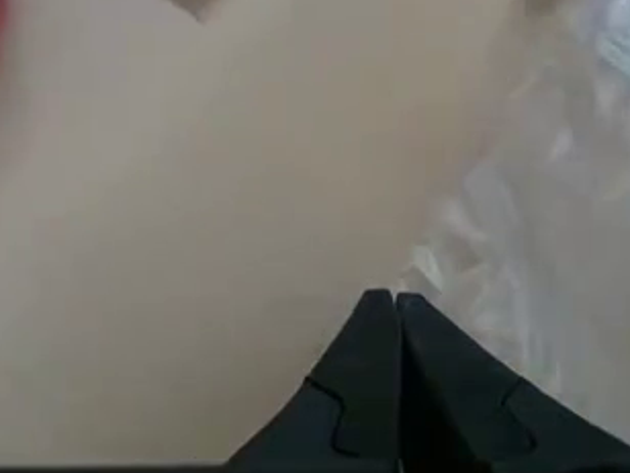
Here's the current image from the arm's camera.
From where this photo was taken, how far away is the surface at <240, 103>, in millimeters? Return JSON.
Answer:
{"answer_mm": 123}
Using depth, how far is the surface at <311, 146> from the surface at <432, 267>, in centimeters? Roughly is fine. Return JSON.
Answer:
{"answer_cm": 3}
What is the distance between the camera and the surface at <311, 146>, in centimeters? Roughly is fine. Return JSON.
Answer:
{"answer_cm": 12}
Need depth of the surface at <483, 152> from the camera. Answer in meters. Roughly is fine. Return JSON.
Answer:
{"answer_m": 0.13}
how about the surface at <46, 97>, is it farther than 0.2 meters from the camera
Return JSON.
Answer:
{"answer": false}
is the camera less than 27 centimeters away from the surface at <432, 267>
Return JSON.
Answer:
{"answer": true}
